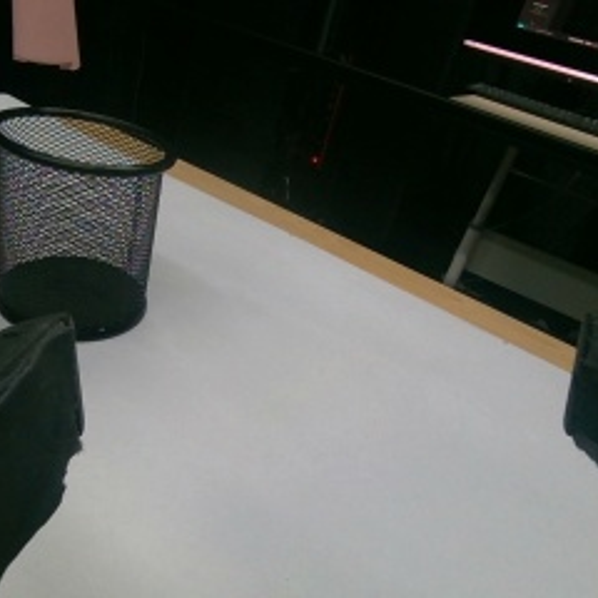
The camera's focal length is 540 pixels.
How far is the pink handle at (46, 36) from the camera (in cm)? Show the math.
Actual size: about 2.9 cm
Edges: (13, 36), (78, 36)
Size in pixels = 78 - 13 = 65 px
Distance from the camera = focal length * actual size / size in pixels = 540 * 2.9 / 65 = 24.1 cm
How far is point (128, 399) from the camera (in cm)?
26.1
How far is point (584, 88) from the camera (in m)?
1.395
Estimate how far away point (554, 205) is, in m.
1.654
